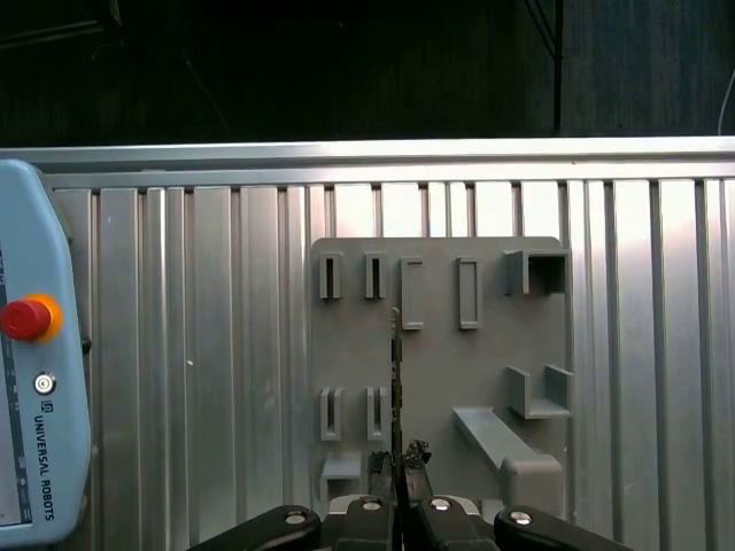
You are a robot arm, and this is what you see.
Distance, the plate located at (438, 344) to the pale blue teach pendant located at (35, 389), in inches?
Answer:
12.3
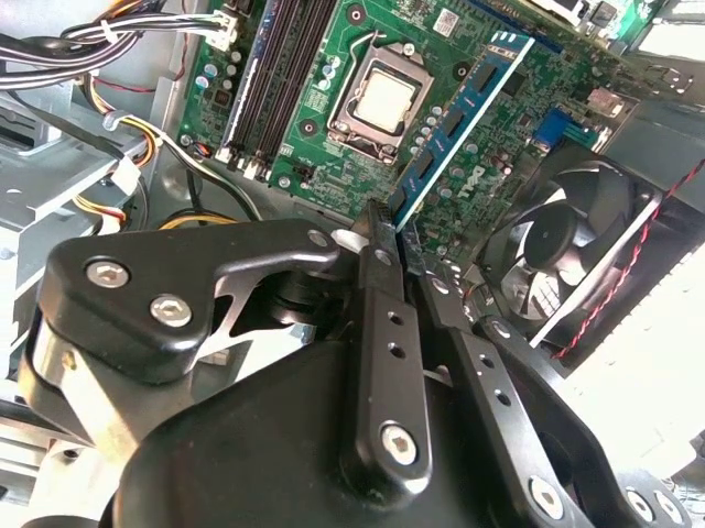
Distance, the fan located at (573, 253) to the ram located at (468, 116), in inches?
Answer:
4.1
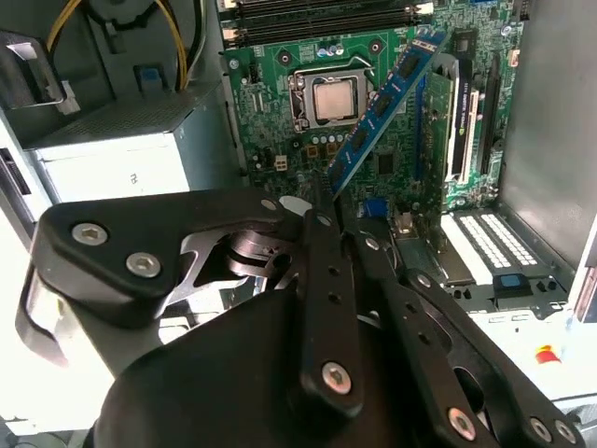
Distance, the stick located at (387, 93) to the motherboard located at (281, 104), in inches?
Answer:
7.1
